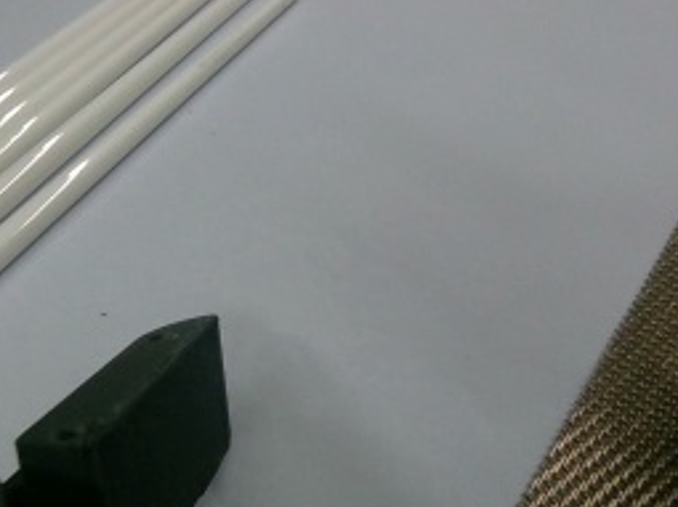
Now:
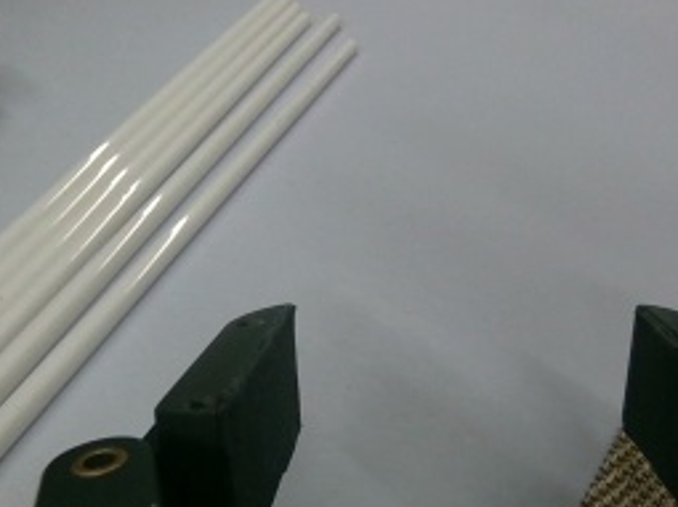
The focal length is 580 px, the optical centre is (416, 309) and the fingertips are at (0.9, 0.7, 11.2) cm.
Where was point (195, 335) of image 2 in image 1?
[88, 297]
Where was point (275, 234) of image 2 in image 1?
[192, 186]
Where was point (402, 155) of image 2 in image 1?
[340, 111]
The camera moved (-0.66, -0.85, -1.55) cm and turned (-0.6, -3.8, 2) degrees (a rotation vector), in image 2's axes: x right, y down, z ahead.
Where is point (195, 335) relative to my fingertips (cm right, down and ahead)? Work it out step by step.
Match in image 1: (88, 297)
Lens distortion: small
With the camera's turn undone = (88, 297) rotated by (0.6, 3.8, -2) degrees = (137, 302)
Shift in x = 137 - 195 = -58 px
Pixels from centre = 137 - 416 = -279 px
Depth = (focal length × move right - pixels from centre × move ahead) / shift = (580 × (-0.66) - (-279) × (-1.55)) / (-58) = (-382.8 - 432.45) / (-58) = -815.25 / (-58) = 14.1 cm
Right of the camera = (x - centre x) × depth / focal length = (195 - 416) × 14.1 / 580 = -5.4 cm
Down from the camera = (y - centre y) × depth / focal length = (335 - 309) × 14.1 / 580 = 0.6 cm
From the fingertips = (right, down, depth) - fingertips = (-5.4, 0.6, 14.1) - (0.9, 0.7, 11.2) = (-6.3, -0.1, 2.9) cm
Between the fingers? no
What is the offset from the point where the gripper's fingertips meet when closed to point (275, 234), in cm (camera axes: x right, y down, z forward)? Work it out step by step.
Match in image 1: (192, 186)
Lens distortion: small
With the camera's turn undone = (192, 186) rotated by (0.6, 3.8, -2) degrees = (231, 190)
Shift in x = 231 - 275 = -44 px
Pixels from centre = 231 - 416 = -185 px
Depth = (focal length × move right - pixels from centre × move ahead) / shift = (580 × (-0.66) - (-185) × (-1.55)) / (-44) = (-382.8 - 286.75) / (-44) = -669.55 / (-44) = 15.2 cm
Right of the camera = (x - centre x) × depth / focal length = (275 - 416) × 15.2 / 580 = -3.7 cm
Down from the camera = (y - centre y) × depth / focal length = (234 - 309) × 15.2 / 580 = -2.0 cm
From the fingertips = (right, down, depth) - fingertips = (-3.7, -2.0, 15.2) - (0.9, 0.7, 11.2) = (-4.6, -2.7, 4.0) cm
Between the fingers? no
